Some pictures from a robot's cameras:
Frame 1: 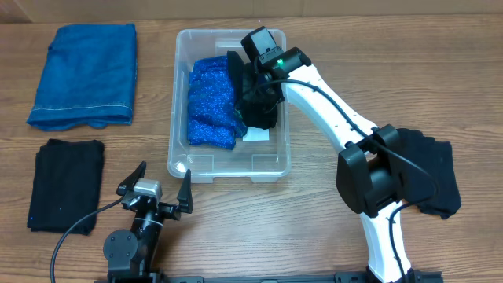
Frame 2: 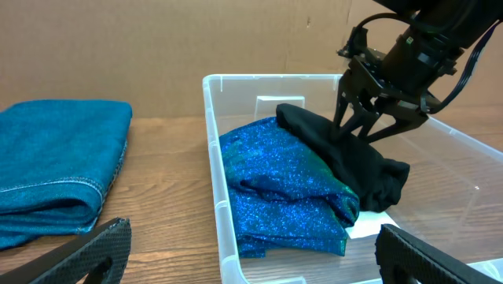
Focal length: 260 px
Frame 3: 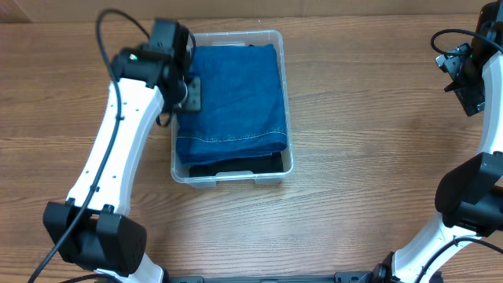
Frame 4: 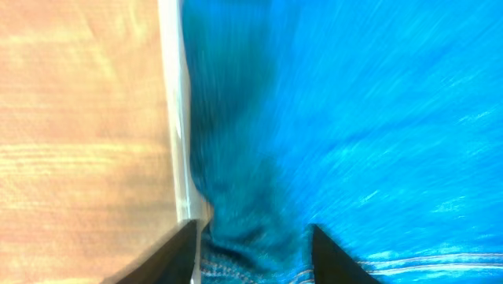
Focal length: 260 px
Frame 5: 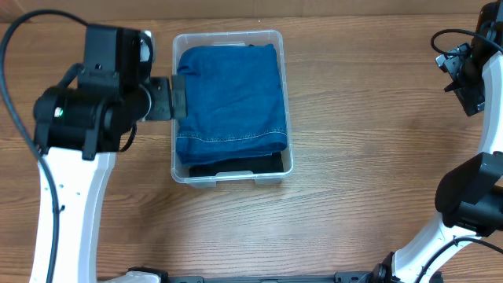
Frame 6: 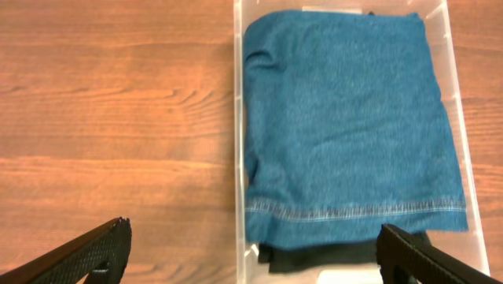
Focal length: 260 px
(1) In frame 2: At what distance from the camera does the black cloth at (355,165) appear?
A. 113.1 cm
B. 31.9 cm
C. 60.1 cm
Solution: B. 31.9 cm
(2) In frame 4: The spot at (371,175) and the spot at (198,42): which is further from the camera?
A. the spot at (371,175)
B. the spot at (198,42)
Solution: A. the spot at (371,175)
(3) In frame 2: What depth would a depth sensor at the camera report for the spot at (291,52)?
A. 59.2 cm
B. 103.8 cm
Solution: A. 59.2 cm
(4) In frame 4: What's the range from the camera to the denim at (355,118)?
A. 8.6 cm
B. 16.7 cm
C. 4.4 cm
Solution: B. 16.7 cm
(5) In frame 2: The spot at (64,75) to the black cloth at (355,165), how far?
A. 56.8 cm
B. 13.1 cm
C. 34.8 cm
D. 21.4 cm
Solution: A. 56.8 cm
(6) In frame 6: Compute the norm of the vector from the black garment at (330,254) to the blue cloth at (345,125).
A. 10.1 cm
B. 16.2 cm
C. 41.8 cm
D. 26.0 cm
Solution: B. 16.2 cm
